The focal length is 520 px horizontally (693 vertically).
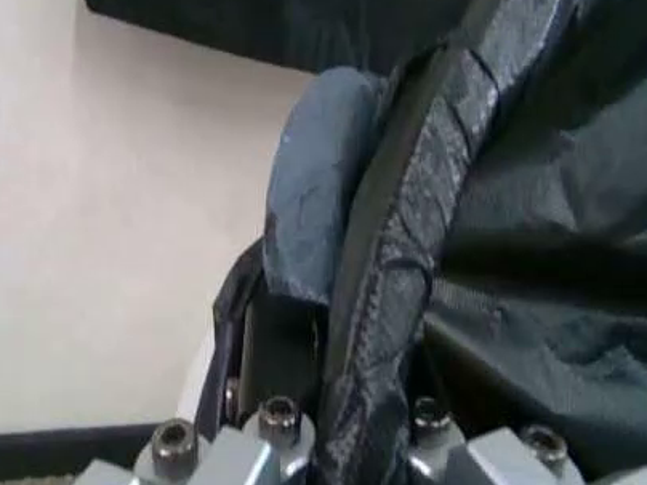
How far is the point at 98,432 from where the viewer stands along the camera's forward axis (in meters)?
0.560

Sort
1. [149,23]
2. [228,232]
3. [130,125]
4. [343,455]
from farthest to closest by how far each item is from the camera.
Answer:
1. [228,232]
2. [130,125]
3. [149,23]
4. [343,455]

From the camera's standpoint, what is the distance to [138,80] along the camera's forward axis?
432 millimetres

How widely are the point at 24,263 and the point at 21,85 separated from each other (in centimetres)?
12.5

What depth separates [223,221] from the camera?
0.522 metres

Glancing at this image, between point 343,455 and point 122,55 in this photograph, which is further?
point 122,55

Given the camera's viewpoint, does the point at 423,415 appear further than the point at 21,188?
No

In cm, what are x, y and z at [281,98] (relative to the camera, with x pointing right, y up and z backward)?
(-4.2, 10.3, -50.4)

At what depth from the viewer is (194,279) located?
535mm

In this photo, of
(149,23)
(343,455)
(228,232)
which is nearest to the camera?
(343,455)

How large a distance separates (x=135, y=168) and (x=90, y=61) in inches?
3.17

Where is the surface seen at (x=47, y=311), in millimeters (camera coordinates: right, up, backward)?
(-266, -49, -476)

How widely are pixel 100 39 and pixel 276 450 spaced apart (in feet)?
1.268

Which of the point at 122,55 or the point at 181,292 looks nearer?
the point at 122,55

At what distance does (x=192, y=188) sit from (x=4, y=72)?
17.3 cm

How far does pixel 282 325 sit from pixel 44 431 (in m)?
0.526

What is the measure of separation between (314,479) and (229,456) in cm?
1.8

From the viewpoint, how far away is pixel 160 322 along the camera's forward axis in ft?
1.770

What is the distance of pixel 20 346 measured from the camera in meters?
0.478

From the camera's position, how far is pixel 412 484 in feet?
0.312

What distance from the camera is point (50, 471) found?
54.9cm

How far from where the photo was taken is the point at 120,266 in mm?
493

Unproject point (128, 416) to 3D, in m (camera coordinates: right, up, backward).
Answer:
(-0.224, -0.151, -0.573)
